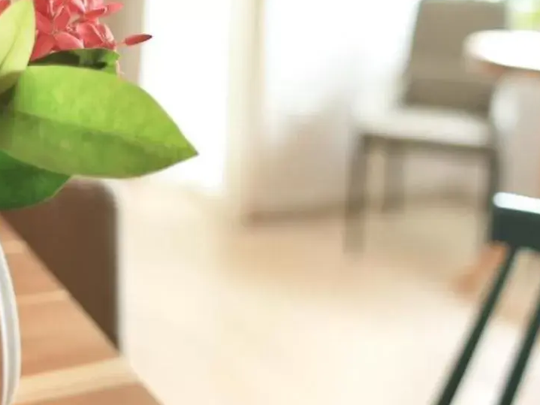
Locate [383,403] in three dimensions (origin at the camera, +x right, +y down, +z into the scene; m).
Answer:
(0.28, 0.50, 2.26)

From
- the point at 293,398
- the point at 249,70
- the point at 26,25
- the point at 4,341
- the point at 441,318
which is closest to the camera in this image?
the point at 26,25

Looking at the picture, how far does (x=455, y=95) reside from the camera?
3.49 m

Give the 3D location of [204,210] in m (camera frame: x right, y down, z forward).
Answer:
(-0.27, 0.03, 3.75)

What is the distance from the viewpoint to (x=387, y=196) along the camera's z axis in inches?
152

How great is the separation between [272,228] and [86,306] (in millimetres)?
2038

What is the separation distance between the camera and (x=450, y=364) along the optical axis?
241cm

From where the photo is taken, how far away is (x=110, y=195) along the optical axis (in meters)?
1.55

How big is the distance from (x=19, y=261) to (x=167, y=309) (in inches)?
62.5

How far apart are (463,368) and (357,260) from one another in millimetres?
2332

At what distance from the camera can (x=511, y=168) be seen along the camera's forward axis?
387 cm

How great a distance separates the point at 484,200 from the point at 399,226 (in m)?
0.40

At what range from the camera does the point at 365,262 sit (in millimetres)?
3220

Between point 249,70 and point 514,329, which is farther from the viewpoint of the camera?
point 249,70

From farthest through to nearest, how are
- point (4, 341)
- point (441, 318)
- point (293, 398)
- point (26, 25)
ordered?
point (441, 318) > point (293, 398) > point (4, 341) > point (26, 25)

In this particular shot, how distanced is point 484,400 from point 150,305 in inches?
42.5

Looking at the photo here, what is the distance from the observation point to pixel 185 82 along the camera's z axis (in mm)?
3837

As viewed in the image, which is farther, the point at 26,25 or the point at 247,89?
the point at 247,89

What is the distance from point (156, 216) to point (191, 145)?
3079mm

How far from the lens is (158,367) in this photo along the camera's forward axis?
2428 mm

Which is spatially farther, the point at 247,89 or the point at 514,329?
the point at 247,89

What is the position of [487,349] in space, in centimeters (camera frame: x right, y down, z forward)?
(62, 42, 254)

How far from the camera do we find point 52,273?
61.7 inches
